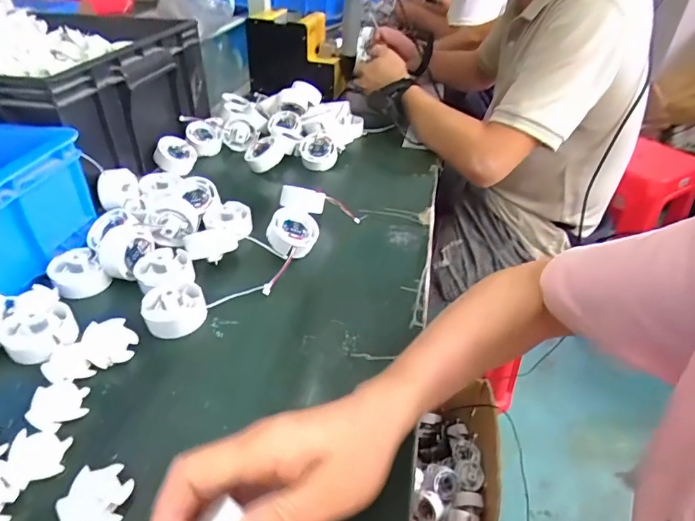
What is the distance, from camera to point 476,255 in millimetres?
888

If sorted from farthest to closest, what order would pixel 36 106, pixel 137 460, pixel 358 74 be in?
1. pixel 358 74
2. pixel 36 106
3. pixel 137 460

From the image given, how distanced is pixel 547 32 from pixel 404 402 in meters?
0.629

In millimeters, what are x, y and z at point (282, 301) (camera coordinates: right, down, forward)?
(-65, 41, 443)

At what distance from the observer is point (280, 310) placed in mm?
435

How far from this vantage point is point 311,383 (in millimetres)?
370

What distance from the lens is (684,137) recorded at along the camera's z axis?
2007 mm

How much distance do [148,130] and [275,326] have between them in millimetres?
422

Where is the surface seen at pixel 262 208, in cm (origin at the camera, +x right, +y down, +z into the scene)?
(-13.2, -8.2, 69.2)

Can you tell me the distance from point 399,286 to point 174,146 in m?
0.405

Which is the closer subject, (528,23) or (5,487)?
(5,487)

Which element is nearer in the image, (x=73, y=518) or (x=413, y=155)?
(x=73, y=518)

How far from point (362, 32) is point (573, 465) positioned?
125.8 cm

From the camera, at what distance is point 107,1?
1601 mm

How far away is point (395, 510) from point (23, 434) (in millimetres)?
268

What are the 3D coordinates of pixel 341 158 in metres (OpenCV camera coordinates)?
(-0.010, -0.163, 0.707)

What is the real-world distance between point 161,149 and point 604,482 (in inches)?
46.86

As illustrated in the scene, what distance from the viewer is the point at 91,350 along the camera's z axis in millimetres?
375

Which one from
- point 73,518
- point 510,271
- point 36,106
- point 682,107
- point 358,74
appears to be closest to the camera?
point 73,518

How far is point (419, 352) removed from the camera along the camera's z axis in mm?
298

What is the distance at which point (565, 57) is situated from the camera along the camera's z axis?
624 mm

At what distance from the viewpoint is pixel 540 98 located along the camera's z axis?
25.16 inches

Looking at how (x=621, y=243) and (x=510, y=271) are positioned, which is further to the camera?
(x=510, y=271)
